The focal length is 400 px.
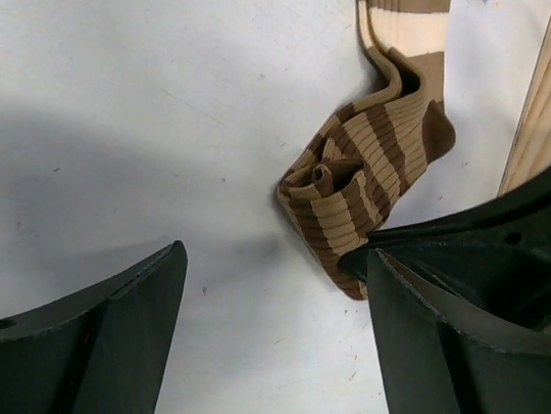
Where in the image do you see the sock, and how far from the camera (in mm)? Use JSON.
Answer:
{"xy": [360, 158], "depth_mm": 208}

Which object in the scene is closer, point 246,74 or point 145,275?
point 145,275

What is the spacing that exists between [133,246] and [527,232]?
167 mm

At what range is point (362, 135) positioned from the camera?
0.688 ft

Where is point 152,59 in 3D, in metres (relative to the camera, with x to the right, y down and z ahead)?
(-0.045, -0.054, 0.147)

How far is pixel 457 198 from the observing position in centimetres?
31.5

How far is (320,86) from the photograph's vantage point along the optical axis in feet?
0.656

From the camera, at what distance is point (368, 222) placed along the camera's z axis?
0.643 feet

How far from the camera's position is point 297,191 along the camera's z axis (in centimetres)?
18.3

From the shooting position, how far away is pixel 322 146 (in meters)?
0.204

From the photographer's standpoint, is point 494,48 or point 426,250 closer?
point 426,250

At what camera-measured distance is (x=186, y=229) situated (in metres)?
0.171

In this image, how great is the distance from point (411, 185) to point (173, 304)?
168mm

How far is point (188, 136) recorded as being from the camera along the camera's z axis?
16.2 centimetres

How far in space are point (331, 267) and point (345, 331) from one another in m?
0.073

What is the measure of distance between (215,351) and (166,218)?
7.4cm

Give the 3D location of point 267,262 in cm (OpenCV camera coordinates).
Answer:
(-0.4, 2.8, 20.3)

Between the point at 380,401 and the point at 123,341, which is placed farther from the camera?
the point at 380,401
